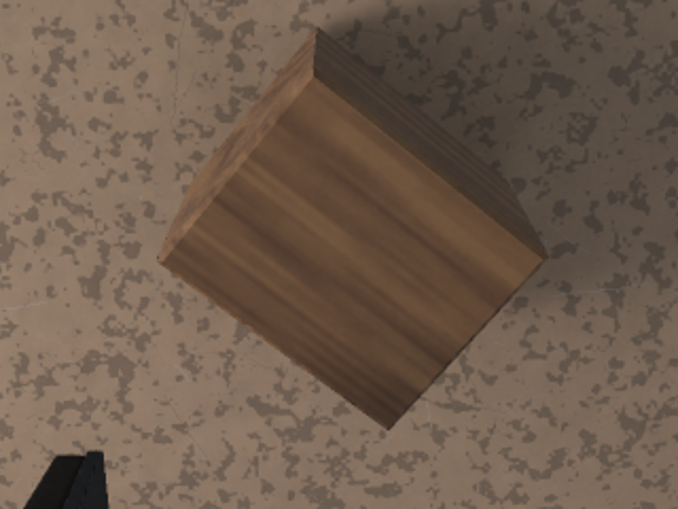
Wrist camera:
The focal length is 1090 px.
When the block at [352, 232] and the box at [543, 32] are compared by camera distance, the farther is the box.
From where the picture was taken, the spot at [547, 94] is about 19.4 centimetres away.
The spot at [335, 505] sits 22.2 centimetres from the camera.
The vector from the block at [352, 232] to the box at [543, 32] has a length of 5.8 centimetres.
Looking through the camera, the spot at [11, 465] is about 21.9 centimetres away.
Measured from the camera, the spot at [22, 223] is 20.2 centimetres away.
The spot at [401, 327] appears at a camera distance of 16.4 centimetres.
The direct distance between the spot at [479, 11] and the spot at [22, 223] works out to 9.1 centimetres.
